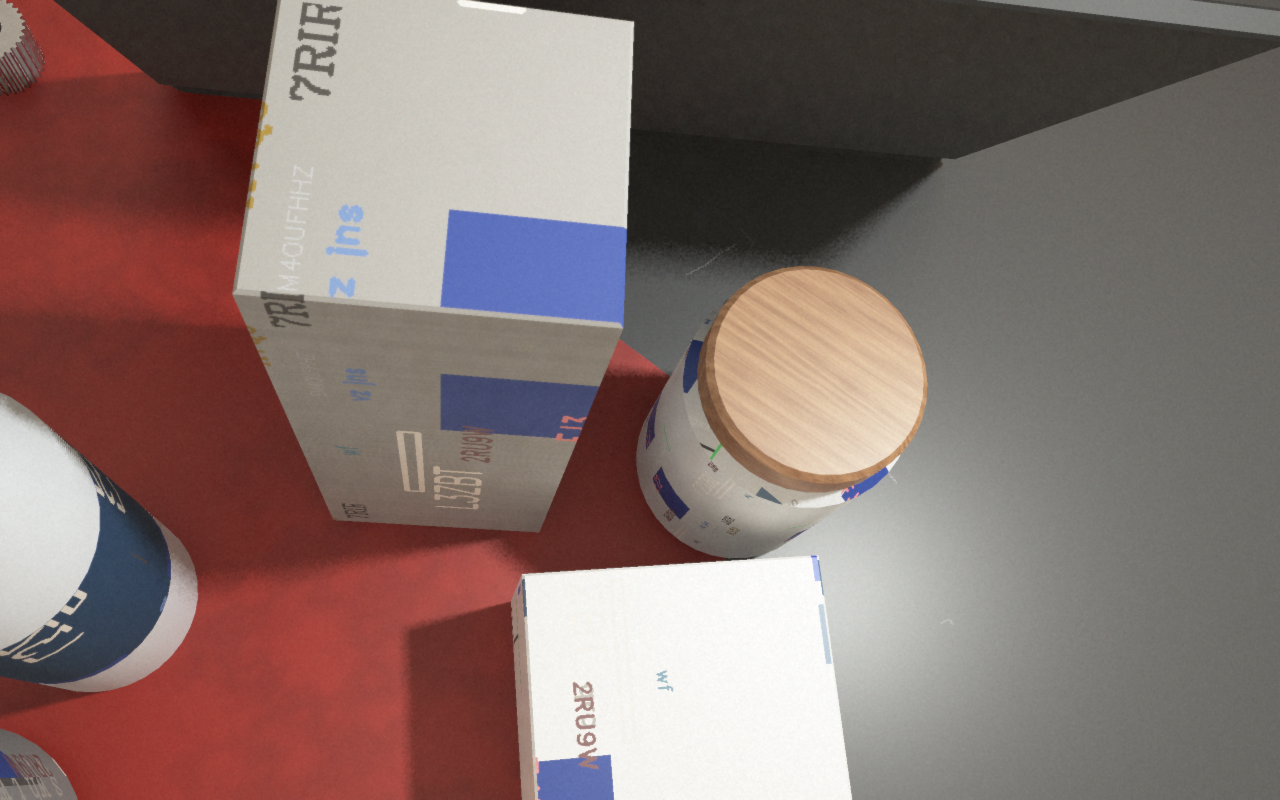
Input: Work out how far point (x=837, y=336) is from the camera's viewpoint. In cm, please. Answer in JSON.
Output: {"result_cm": 32.3}
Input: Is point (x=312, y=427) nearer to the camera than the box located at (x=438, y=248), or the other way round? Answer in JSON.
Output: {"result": "box located at (x=438, y=248)"}
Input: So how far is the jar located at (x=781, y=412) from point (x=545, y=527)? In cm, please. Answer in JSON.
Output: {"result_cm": 12.5}
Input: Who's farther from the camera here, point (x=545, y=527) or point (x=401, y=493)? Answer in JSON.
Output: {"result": "point (x=545, y=527)"}
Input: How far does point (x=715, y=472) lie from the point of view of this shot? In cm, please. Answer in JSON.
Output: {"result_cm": 33.0}
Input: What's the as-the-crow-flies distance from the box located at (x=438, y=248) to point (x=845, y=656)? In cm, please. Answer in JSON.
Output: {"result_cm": 25.8}
